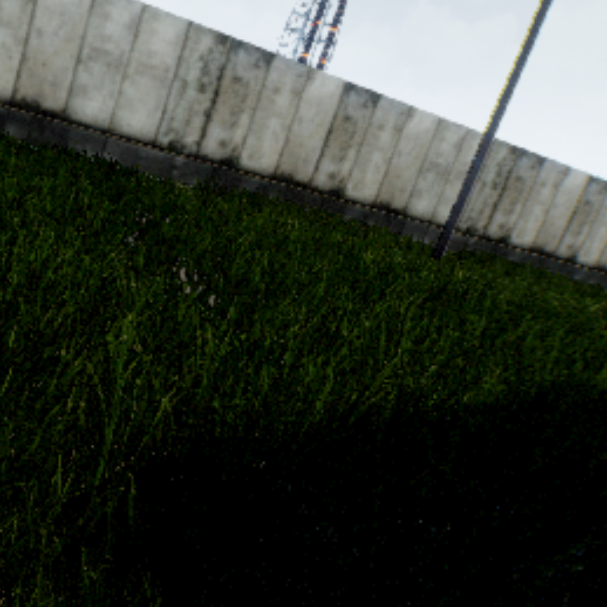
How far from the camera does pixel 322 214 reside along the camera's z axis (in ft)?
65.3

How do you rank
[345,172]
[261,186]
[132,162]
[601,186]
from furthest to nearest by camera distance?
[601,186] > [345,172] > [261,186] > [132,162]

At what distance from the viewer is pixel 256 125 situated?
19287 mm

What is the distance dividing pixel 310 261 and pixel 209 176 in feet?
27.9

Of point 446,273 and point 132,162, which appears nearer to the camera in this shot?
point 446,273

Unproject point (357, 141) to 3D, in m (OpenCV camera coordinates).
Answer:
(1.31, -4.42, 21.40)

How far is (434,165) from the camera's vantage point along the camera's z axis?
23.4 m

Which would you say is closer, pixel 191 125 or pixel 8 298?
pixel 8 298

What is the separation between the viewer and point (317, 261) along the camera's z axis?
1161 cm

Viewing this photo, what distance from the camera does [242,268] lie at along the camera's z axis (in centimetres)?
865

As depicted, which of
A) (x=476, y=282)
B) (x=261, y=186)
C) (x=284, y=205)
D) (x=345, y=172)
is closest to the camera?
(x=476, y=282)

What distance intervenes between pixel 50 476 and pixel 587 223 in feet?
92.1

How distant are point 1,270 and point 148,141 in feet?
42.8

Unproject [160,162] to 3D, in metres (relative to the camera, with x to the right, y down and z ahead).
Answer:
(-3.50, -3.43, 17.98)

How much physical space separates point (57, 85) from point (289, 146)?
658 centimetres

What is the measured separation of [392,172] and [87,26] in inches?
395

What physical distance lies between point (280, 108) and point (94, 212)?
11238 mm

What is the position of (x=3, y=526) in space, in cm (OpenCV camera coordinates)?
(-103, 78, 244)

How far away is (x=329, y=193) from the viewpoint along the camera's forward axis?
2149 centimetres

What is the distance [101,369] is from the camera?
157 inches

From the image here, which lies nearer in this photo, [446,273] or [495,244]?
[446,273]

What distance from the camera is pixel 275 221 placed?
14.4m

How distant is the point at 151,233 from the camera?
9.85 metres
